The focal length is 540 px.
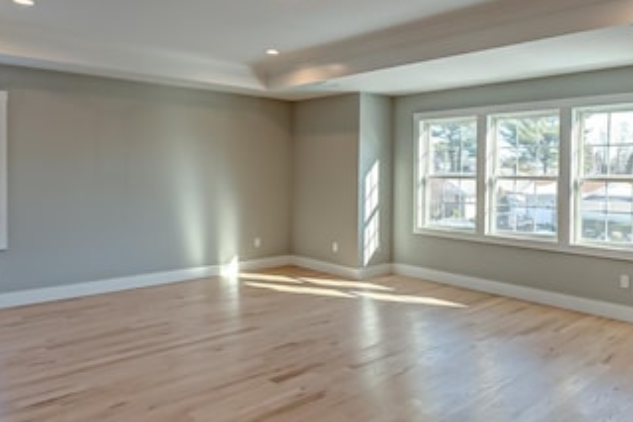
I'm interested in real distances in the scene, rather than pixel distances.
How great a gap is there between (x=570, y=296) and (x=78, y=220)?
5259 millimetres

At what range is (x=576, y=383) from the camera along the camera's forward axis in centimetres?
336

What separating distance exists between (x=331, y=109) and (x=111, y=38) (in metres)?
2.75

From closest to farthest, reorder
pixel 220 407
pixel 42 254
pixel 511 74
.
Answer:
pixel 220 407, pixel 511 74, pixel 42 254

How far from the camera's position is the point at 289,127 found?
26.0 ft

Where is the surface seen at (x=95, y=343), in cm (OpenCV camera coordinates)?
(-167, 103, 476)

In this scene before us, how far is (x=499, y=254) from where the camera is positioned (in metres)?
5.82

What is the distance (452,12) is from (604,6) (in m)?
1.17

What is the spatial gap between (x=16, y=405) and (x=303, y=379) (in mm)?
1648

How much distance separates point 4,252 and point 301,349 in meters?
3.41

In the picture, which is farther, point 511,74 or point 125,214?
point 125,214

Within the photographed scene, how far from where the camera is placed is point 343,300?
5879 millimetres

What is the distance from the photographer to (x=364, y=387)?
3555 mm

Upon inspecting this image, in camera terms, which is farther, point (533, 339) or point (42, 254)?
point (42, 254)

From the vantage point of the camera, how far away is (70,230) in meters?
6.37

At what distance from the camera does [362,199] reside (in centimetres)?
688

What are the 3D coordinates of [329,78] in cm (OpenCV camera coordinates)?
(18, -143, 573)

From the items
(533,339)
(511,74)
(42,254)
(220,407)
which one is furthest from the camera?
(42,254)

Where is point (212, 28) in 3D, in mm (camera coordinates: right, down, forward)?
(-869, -1632, 4948)

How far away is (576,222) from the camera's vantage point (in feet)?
16.5

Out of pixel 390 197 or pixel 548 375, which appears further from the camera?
pixel 390 197

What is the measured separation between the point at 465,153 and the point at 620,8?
3.22 m

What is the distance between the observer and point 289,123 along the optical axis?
7925mm
